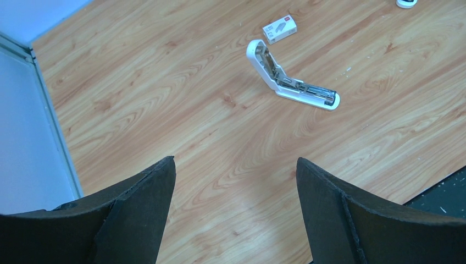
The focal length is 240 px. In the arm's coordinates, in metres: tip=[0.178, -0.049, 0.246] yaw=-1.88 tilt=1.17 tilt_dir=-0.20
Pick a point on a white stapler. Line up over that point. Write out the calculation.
White stapler: pixel (290, 88)
Where the gripper would land: (269, 185)
Offset right in the picture ≈ 0.040 m
Offset up in the picture ≈ 0.151 m
Picture right, in the arm's axes = (cos(yaw), sin(yaw)) = (cos(-1.88), sin(-1.88)) = (-0.304, -0.953)
Picture up, in the arm's axes = (-sin(yaw), cos(yaw)) = (0.953, -0.304)
Move = offset right · picture right + offset up · picture up = 0.040 · (-0.304, -0.953) + 0.151 · (0.953, -0.304) = (0.132, -0.084) m
Goal = tip + move = (0.178, -0.049) + (0.132, -0.084) = (0.310, -0.133) m
Length of the move = √(0.132² + (-0.084)²) = 0.156 m
Already lined up (within 0.02 m)? 0.156 ≥ 0.02, so no
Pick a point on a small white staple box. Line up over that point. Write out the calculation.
Small white staple box: pixel (278, 29)
Where the gripper would land: (269, 185)
Offset right in the picture ≈ 0.025 m
Offset up in the picture ≈ 0.270 m
Picture right, in the arm's axes = (cos(yaw), sin(yaw)) = (cos(-1.88), sin(-1.88)) = (-0.304, -0.953)
Picture up, in the arm's axes = (-sin(yaw), cos(yaw)) = (0.953, -0.304)
Move = offset right · picture right + offset up · picture up = 0.025 · (-0.304, -0.953) + 0.270 · (0.953, -0.304) = (0.250, -0.106) m
Goal = tip + move = (0.178, -0.049) + (0.250, -0.106) = (0.428, -0.155) m
Length of the move = √(0.250² + (-0.106)²) = 0.272 m
Already lined up (within 0.02 m)? 0.272 ≥ 0.02, so no
